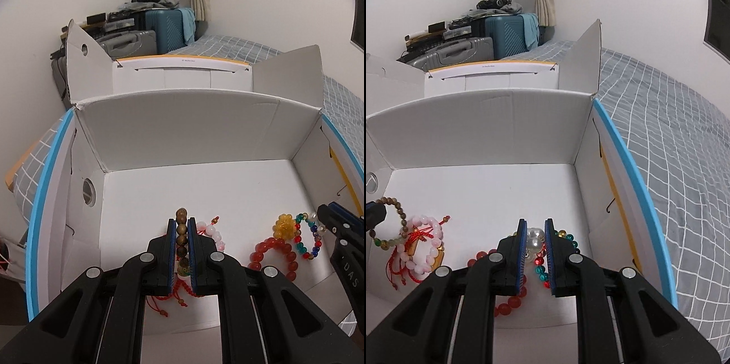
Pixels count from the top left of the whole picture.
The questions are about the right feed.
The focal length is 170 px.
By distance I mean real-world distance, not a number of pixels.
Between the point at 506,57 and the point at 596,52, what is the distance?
2.312 feet

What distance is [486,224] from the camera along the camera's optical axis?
0.648 feet

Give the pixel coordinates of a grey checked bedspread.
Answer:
(687, 139)

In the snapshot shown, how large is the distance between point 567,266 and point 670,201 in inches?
10.69

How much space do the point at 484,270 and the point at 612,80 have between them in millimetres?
759

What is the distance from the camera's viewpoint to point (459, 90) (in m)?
0.332

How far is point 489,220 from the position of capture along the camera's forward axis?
0.201 meters

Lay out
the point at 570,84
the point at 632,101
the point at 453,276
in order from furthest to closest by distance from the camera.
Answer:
the point at 632,101 → the point at 570,84 → the point at 453,276

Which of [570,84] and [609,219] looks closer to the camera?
[609,219]

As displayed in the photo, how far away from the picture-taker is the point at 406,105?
0.143 meters

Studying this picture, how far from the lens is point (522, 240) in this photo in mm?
94

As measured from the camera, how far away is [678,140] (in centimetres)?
40.1

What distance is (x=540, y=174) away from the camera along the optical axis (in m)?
0.251

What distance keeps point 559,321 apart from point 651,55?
1.225m

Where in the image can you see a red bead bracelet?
(510, 302)

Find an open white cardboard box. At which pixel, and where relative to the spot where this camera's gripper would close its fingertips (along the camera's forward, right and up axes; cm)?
(482,131), offset (7.2, -7.6, 10.1)

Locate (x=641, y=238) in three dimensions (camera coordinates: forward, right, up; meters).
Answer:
(0.105, 0.066, -0.040)

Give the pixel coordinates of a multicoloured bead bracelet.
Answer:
(543, 269)

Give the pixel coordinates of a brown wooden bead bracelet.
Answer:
[400,216]

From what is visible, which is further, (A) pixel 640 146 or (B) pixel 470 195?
(A) pixel 640 146

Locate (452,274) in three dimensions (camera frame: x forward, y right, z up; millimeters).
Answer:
(61, -43, -42)

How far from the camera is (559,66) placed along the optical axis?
35.5 cm
